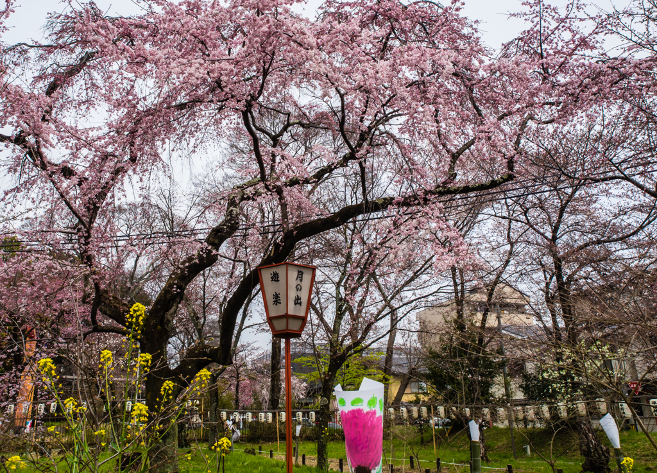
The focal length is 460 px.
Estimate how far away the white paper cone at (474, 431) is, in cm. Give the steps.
Edge pixels: (472, 420), (476, 441)
Actual span ≈ 21.0 cm
Span in the image = sqrt((476 - 472)^2 + (441 - 420)^2) = 21 px
Distance from the camera = focal length * actual span / span in the image = 460 * 21.0 / 21 = 460.0 cm
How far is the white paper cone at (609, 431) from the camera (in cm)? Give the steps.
Edge pixels: (602, 417), (620, 448)
Actual span ≈ 30.0 cm
Span in the image = sqrt((620 - 602)^2 + (448 - 417)^2) = 36 px
Distance from the camera = focal length * actual span / span in the image = 460 * 30.0 / 36 = 383.3 cm
